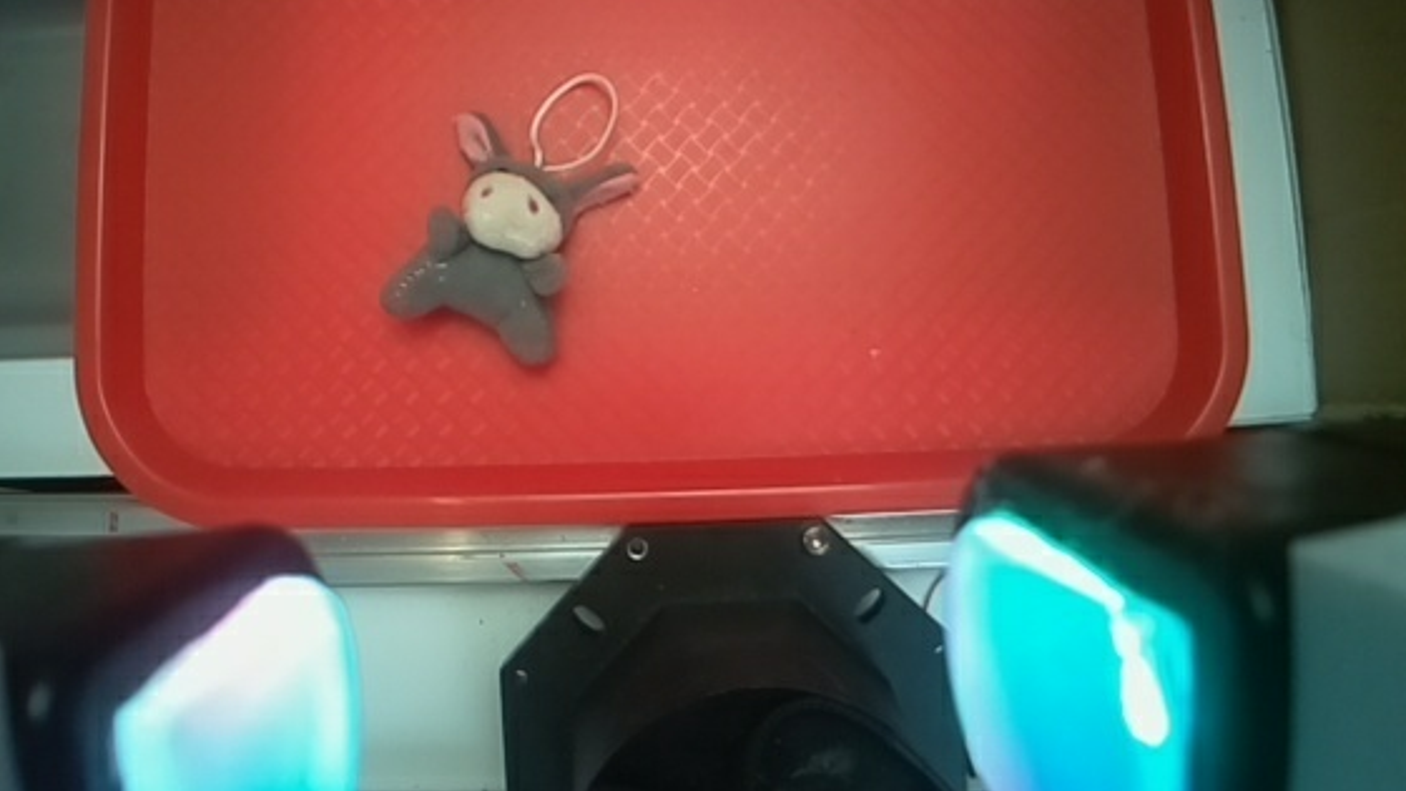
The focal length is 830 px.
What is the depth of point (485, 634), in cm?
28.0
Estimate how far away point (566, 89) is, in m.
0.297
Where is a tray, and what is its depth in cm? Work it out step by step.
Pixel: (905, 327)
Opposite edges: (85, 122), (1222, 94)
Span in the image = √((1222 - 85)² + (122 - 94)²) = 1137 px
Physical span ≈ 40.9 cm
Distance = focal length × physical span / span in the image = 830 × 40.9 / 1137 = 29.9 cm
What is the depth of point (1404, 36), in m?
0.251
